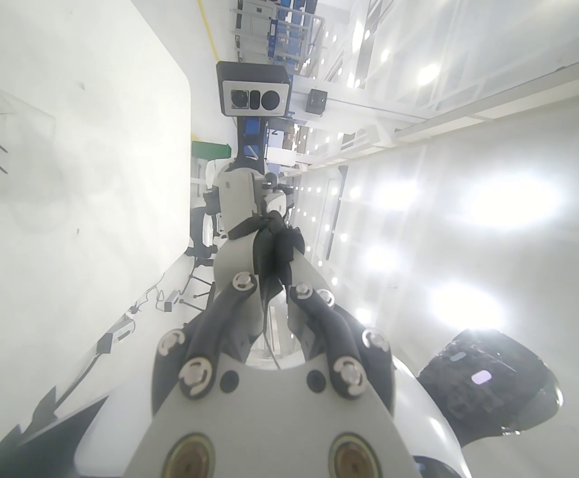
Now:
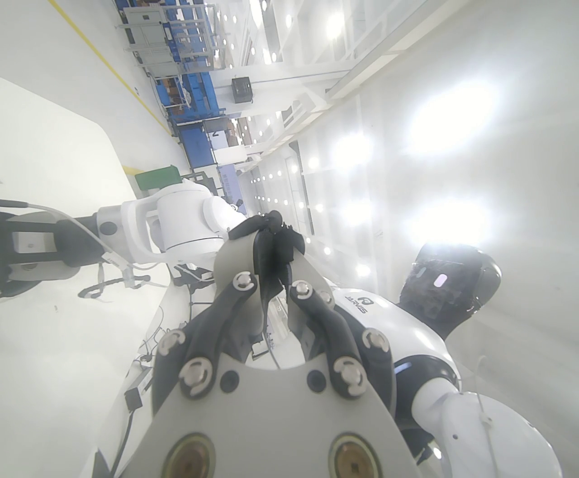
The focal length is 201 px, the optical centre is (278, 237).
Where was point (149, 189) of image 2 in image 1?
[199, 158]
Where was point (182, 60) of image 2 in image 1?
[275, 57]
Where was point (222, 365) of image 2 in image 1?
on the gripper
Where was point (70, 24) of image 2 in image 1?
out of view
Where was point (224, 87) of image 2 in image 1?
[301, 93]
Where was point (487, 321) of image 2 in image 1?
hidden
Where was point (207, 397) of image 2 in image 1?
on the gripper
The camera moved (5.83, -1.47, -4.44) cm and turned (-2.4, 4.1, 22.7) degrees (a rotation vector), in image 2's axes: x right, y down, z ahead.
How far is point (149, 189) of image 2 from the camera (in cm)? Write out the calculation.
Same point in image 1: (199, 158)
Lens distortion: small
Without the rotation = (199, 158) rotated by (2.4, -4.1, -22.7) degrees = (153, 187)
Disparity in x = 153 − 149 = 4 px, too small to triangulate
Depth ≈ 233.0 cm
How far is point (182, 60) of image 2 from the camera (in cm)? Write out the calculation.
Same point in image 1: (275, 57)
Lens distortion: small
Without the rotation = (275, 57) rotated by (2.4, -4.1, -22.7) degrees = (186, 57)
Disparity in x = 186 − 182 = 4 px, too small to triangulate
Depth ≈ 443.4 cm
